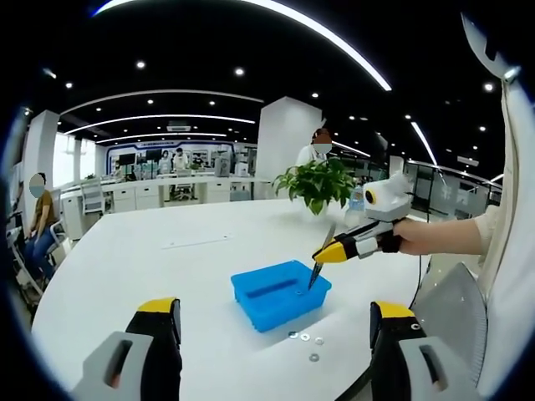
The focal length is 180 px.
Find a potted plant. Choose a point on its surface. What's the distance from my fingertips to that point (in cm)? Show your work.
Where the fingertips would meet: at (282, 298), depth ~ 11.6 cm
Potted plant: at (322, 183), depth ~ 74.6 cm
Forward = object depth - fingertip depth = 74.6 - 11.6 = 63.0 cm
Right of the fingertips ~ 19.4 cm
Down from the fingertips ~ -20.3 cm
Straight-line distance = sqrt(forward**2 + right**2 + down**2) = sqrt(63.0**2 + 19.4**2 + (-20.3)**2) = 69.0 cm
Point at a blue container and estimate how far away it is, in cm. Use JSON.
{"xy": [273, 296], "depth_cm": 34.3}
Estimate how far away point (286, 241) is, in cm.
63.1
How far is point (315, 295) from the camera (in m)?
0.29
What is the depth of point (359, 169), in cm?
493.4
